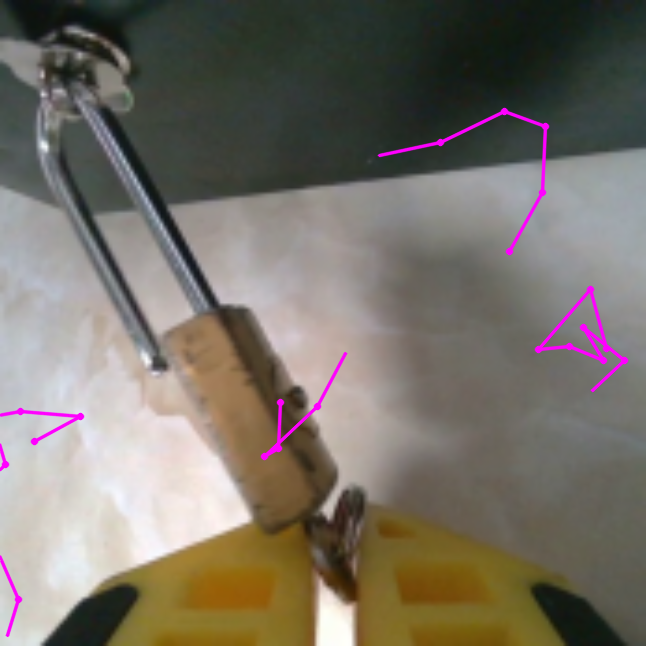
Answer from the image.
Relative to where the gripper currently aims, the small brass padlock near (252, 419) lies one centimetre left and four centimetres up.
